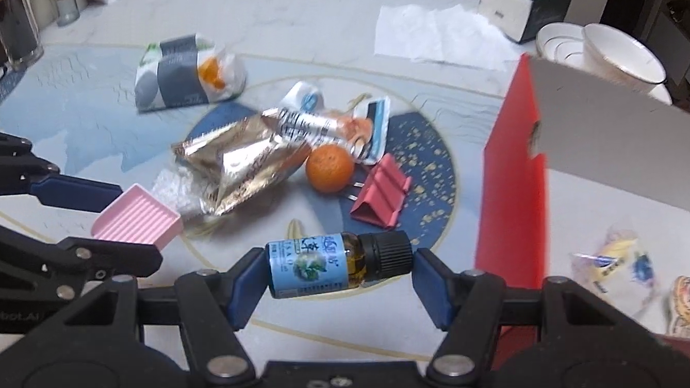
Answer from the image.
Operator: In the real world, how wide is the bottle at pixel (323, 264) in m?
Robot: 0.021
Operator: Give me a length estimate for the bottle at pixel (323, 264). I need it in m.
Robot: 0.053
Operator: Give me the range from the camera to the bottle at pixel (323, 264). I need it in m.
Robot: 0.137
